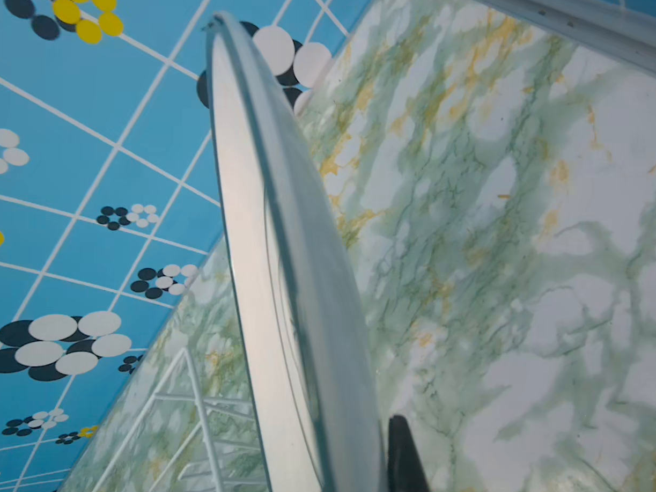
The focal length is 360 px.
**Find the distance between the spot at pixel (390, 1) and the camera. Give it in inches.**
15.3 inches

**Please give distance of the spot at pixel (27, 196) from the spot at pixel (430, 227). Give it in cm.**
47.3 centimetres

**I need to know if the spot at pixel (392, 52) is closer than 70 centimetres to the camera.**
yes

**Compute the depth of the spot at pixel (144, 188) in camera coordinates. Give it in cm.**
50.9 centimetres

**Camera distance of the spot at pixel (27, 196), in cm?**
46.5 centimetres

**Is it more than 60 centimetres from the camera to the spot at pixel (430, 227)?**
no

